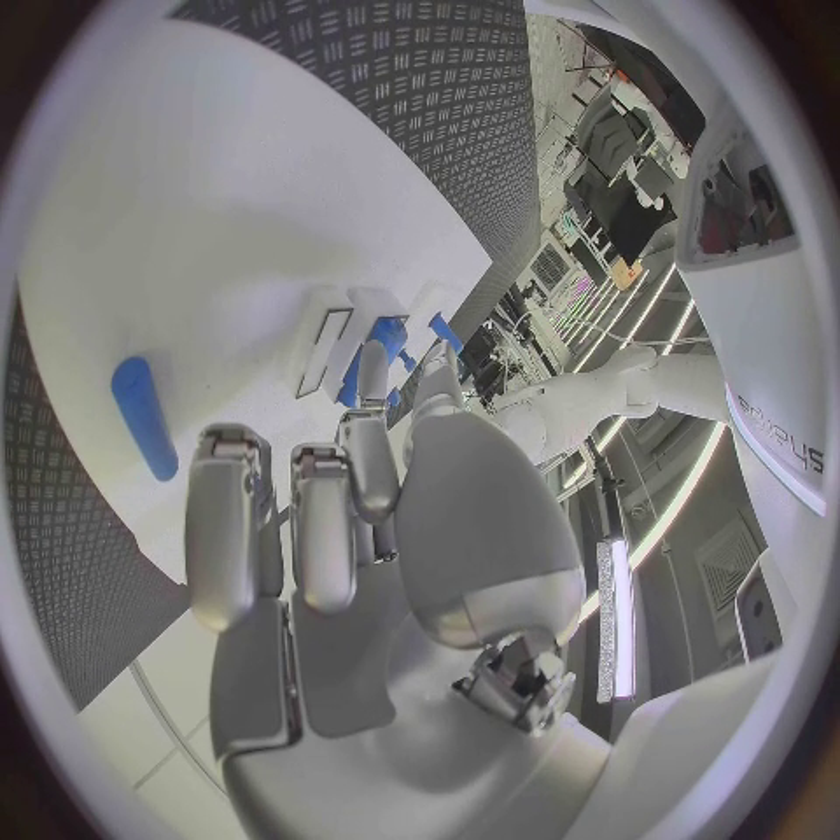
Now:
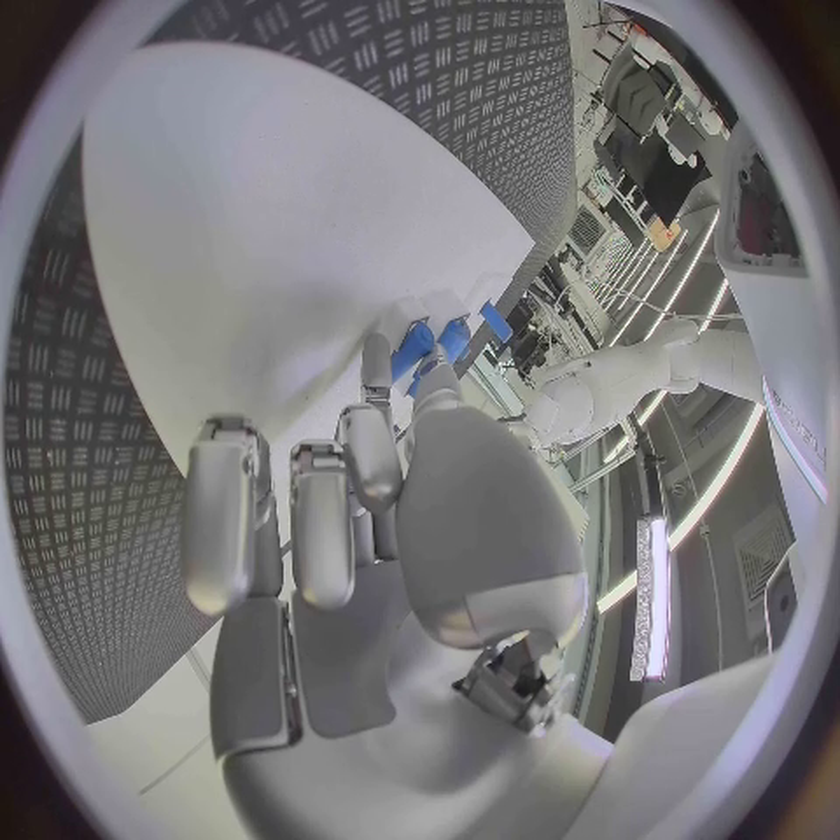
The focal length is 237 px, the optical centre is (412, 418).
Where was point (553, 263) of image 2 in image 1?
[515, 293]
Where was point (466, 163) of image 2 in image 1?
[398, 147]
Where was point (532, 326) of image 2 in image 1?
[494, 355]
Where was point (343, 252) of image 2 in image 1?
[250, 219]
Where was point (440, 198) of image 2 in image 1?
[366, 178]
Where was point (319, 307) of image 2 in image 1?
[224, 276]
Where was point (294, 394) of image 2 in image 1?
[204, 375]
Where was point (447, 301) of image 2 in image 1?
[383, 301]
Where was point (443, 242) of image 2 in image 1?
[374, 230]
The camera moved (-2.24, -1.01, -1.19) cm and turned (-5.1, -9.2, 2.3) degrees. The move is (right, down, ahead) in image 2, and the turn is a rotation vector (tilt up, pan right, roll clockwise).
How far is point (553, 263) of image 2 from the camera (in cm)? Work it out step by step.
Same point in image 1: (515, 293)
Lens distortion: too large to triangulate
Estimated depth ≈ 59.6 cm
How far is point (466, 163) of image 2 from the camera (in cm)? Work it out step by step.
Same point in image 1: (398, 147)
Lens distortion: too large to triangulate
Estimated depth ≈ 8.1 cm
